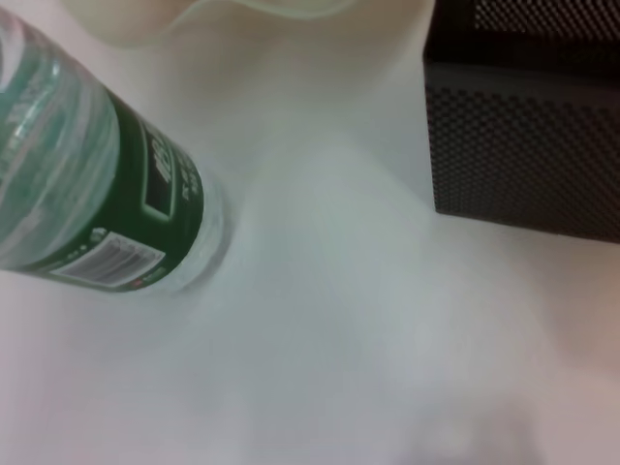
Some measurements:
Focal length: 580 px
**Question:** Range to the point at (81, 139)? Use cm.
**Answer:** It's about 13.9 cm away.

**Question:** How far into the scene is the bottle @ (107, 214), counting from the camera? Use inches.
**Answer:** Its depth is about 6.0 in.

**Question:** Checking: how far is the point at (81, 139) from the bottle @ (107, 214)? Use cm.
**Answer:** Around 2.2 cm.

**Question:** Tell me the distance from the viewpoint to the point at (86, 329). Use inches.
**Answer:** The camera is 9.0 in from the point at (86, 329).

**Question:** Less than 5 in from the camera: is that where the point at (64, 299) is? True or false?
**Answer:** False.

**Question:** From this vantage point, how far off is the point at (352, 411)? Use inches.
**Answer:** Approximately 7.8 in.

